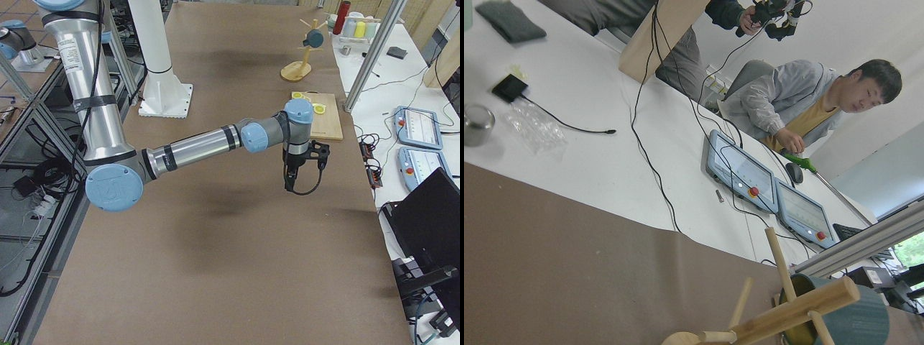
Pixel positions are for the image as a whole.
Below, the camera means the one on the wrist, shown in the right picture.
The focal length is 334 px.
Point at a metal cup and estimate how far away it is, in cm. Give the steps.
Location: (477, 124)
Opposite edges: (479, 104), (479, 144)
Span in pixels = 144 - 104 = 40 px
Actual span ≈ 7.1 cm
Distance = focal length × actual span / span in pixels = 334 × 7.1 / 40 = 59.3 cm
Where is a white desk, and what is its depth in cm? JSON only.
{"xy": [608, 165], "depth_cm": 78.3}
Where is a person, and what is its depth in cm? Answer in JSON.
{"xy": [816, 101], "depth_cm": 165.9}
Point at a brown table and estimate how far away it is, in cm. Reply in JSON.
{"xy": [573, 273], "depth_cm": 45.8}
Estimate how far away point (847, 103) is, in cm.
155.0
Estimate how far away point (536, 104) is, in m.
0.747
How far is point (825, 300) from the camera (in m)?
0.319
